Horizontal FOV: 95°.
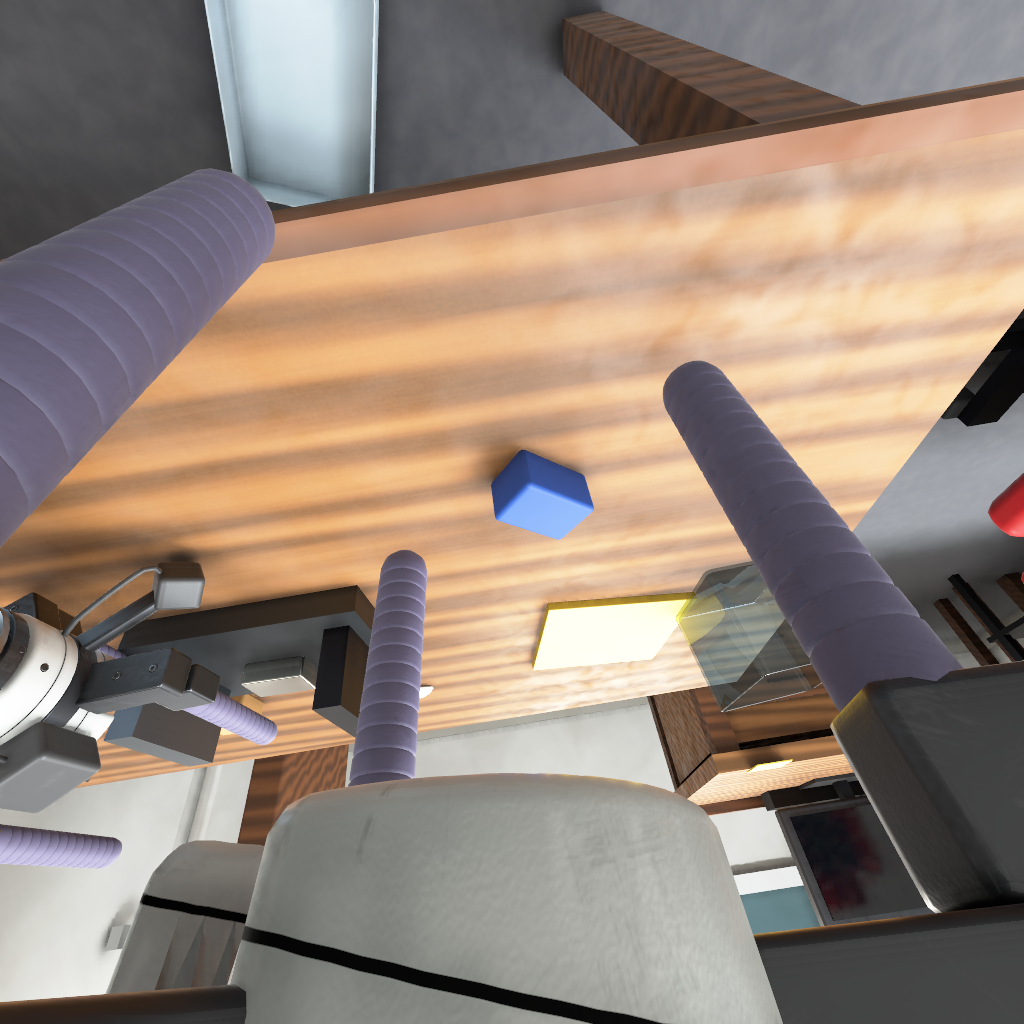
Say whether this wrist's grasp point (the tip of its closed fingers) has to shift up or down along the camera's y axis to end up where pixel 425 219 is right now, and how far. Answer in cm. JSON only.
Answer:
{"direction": "up", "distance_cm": 8.0}

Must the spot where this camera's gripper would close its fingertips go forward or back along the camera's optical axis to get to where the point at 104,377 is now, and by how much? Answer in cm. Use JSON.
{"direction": "back", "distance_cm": 8.8}

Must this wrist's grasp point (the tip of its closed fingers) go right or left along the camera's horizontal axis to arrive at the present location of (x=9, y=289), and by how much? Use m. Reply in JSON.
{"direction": "left", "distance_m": 0.032}

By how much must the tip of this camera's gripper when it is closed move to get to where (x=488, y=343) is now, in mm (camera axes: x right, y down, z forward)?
(5, -49, 78)

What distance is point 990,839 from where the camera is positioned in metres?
0.050

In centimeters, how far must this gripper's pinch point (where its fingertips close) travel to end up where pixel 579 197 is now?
10.4

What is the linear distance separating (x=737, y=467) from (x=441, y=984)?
0.306ft

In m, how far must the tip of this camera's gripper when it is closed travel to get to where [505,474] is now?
0.136

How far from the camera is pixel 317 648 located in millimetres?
383

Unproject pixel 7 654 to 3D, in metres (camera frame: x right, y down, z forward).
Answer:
(-0.237, 0.067, 0.219)

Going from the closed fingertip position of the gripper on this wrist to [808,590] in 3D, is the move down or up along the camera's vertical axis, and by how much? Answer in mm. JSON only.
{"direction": "down", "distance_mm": 41}

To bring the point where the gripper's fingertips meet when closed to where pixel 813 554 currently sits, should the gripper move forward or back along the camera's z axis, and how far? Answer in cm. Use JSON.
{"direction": "back", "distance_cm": 5.9}

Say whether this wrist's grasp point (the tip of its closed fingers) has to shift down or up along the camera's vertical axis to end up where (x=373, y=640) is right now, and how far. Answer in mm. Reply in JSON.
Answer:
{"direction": "down", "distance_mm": 69}

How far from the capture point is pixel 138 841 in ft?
5.692

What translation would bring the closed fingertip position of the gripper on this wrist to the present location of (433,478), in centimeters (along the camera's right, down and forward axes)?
(-3.1, 0.9, 14.1)

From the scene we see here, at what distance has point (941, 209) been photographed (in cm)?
19.3

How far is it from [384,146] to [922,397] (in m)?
0.842

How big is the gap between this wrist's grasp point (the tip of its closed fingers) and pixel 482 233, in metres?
0.089

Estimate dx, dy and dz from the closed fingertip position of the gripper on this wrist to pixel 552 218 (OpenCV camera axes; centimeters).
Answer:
(3.1, -8.4, 4.1)

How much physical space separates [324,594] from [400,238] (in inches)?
10.40
